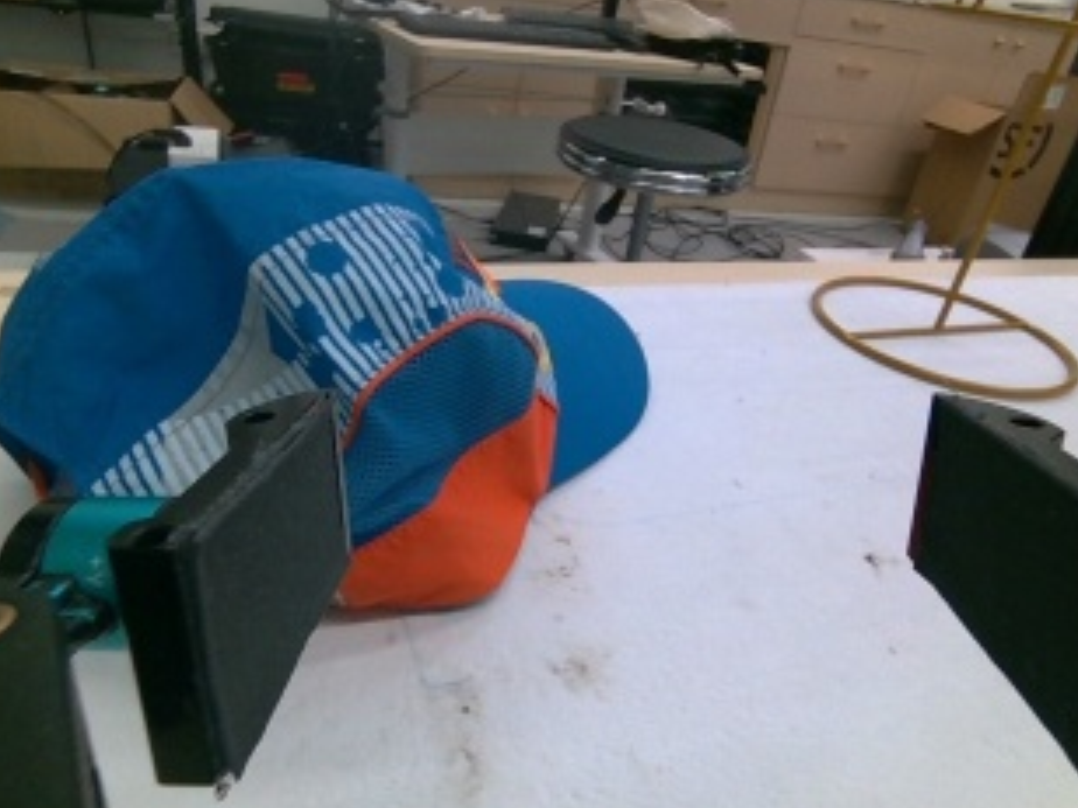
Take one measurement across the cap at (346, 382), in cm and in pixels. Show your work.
Real size: about 18.7 cm
Endpoints: (39, 266), (579, 471)
Size in pixels = sqrt((579 - 39)^2 + (471 - 266)^2) = 578 px
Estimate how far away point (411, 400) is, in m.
0.206
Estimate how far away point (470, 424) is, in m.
0.224
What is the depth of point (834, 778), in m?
0.196
